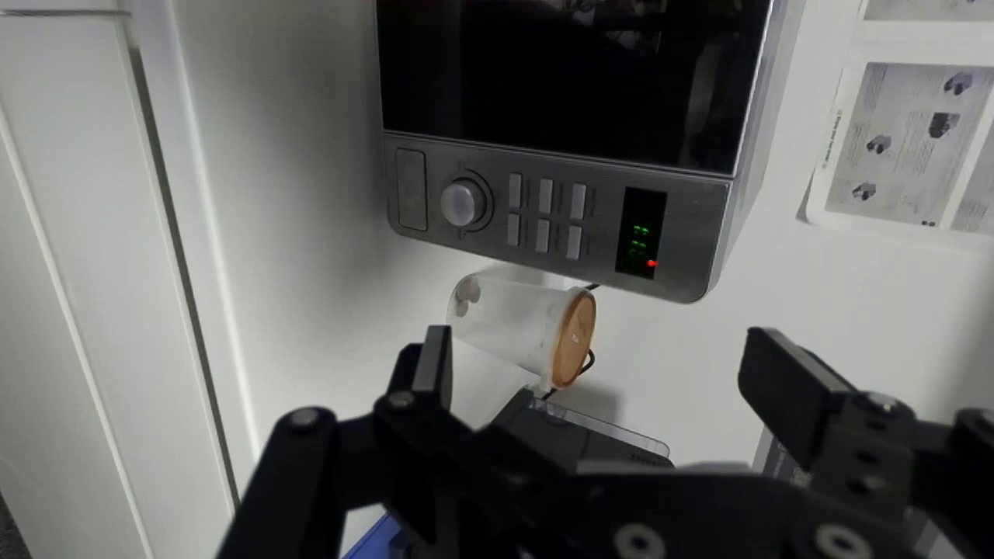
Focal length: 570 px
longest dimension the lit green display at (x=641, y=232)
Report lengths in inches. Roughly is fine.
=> 2 inches.
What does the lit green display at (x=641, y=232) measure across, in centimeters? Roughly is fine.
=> 2 centimeters.
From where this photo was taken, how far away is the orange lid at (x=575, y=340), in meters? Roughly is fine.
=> 0.53 meters.
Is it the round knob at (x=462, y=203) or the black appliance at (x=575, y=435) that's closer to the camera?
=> The round knob.
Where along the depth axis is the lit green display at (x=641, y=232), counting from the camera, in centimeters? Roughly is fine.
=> 31 centimeters.
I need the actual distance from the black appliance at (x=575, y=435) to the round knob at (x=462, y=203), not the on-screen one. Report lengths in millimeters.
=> 487 millimeters.
